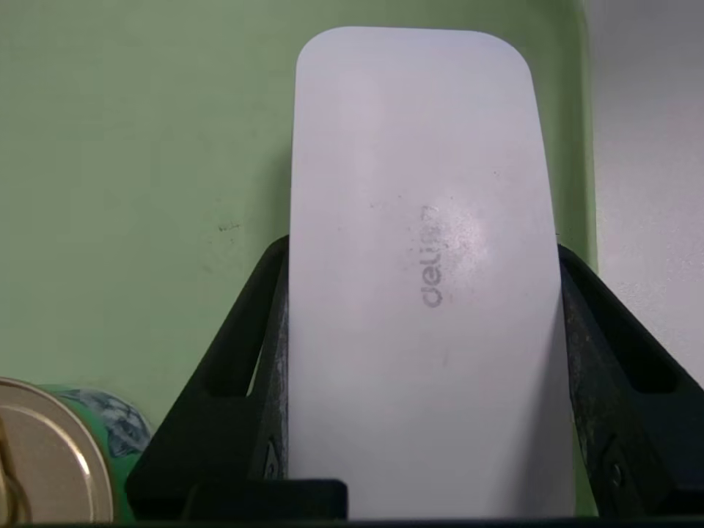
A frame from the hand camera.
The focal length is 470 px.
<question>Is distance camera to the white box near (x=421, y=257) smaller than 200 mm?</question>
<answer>yes</answer>
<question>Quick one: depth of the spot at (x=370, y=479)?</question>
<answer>about 101 mm</answer>
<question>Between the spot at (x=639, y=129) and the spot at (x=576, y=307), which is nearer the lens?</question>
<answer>the spot at (x=576, y=307)</answer>
